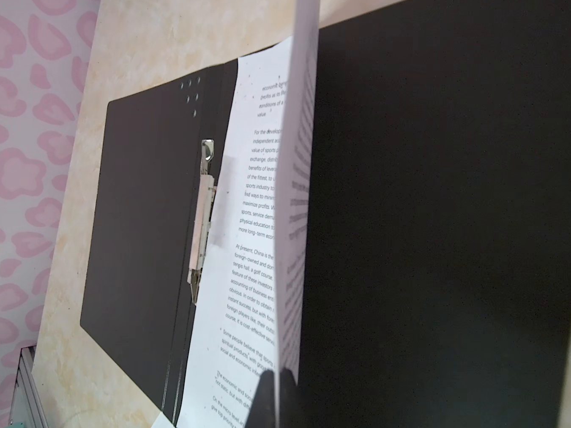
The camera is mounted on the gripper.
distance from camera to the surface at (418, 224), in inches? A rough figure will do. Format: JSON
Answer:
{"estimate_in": 6}
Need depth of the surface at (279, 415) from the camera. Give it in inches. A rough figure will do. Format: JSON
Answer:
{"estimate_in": 3}
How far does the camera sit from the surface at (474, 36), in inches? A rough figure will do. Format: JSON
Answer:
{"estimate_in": 6}
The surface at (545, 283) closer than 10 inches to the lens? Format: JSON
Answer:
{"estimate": true}
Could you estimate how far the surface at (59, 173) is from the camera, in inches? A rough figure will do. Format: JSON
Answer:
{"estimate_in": 22}
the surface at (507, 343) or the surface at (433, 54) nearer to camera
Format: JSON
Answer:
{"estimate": "surface at (507, 343)"}
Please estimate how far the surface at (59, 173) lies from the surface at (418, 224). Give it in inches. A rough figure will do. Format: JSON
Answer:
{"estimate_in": 27}
